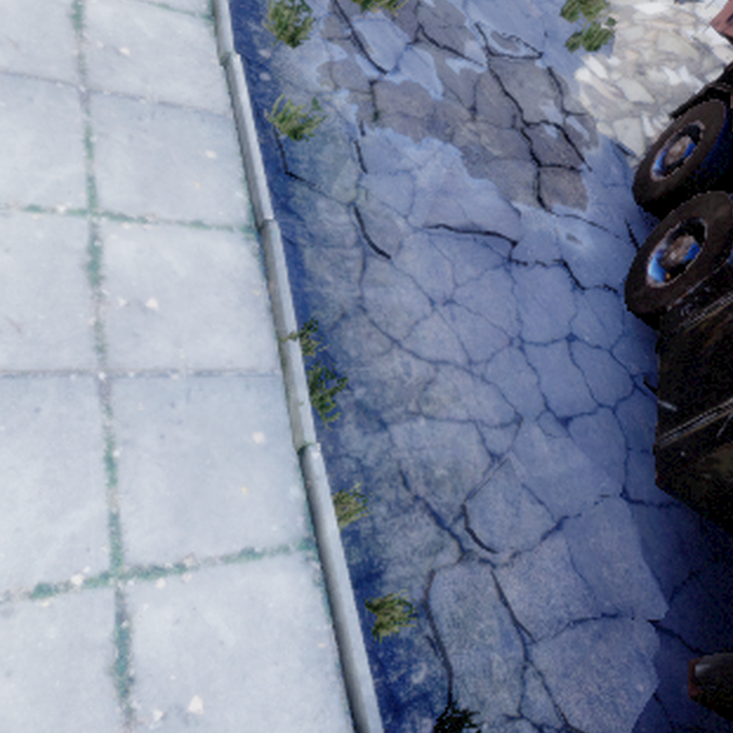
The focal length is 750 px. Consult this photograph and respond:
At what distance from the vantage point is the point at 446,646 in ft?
13.8

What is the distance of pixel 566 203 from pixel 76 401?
472cm

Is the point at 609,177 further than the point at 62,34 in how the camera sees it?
Yes

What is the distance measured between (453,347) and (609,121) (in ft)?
14.1

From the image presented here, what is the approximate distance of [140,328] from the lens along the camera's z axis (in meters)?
4.22

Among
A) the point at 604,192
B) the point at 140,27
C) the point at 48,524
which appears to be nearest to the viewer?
the point at 48,524

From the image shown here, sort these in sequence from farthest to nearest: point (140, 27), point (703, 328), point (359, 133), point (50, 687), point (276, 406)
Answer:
point (359, 133) → point (140, 27) → point (703, 328) → point (276, 406) → point (50, 687)

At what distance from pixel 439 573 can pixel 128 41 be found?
4038 millimetres

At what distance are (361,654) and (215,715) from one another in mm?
702

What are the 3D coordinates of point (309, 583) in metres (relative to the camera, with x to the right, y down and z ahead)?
(-0.26, 1.06, 4.07)

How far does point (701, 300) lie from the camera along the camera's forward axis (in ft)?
16.4

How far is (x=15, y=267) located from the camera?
13.2 ft

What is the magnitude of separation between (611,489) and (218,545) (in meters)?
2.83

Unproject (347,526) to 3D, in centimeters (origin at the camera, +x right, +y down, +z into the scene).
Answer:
(-8, 84, 431)

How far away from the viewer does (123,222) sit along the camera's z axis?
14.6ft

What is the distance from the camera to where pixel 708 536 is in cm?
571

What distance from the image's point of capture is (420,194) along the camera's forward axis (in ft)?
19.3

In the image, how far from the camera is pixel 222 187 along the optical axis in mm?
4937

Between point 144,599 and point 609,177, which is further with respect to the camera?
point 609,177

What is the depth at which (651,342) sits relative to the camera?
6508mm

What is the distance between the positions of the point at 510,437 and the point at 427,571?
119 cm

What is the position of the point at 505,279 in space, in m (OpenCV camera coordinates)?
(1.13, -0.72, 5.93)

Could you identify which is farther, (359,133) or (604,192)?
(604,192)
